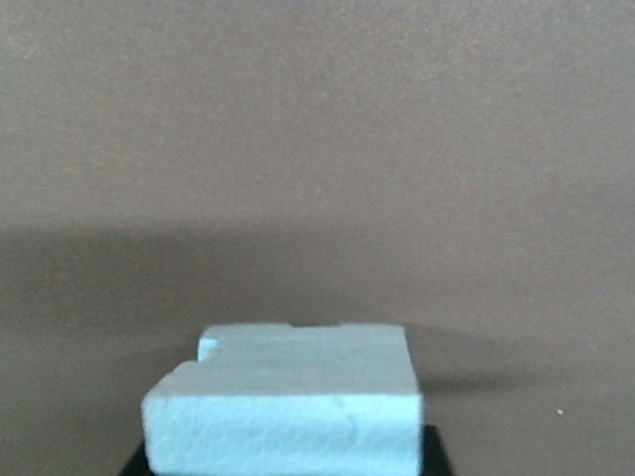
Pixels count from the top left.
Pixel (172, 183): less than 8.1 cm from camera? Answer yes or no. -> no
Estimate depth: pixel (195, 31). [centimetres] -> 16.9
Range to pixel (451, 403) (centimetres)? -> 19.2
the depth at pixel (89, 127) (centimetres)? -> 17.4
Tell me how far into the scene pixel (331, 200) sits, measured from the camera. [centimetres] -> 17.9
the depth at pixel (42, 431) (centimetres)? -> 19.3
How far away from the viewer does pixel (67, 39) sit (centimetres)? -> 16.9
